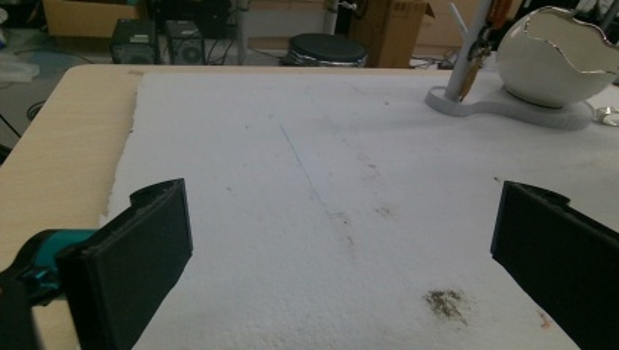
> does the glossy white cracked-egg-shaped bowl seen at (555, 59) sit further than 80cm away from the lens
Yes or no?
No
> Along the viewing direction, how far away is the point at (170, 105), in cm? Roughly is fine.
31cm from the camera.
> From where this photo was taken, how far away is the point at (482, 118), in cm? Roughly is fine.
About 39cm.
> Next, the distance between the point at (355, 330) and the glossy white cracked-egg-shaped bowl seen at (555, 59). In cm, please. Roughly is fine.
The distance is about 39cm.
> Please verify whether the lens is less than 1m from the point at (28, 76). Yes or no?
No
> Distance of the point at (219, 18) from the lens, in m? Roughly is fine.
2.35m or so.
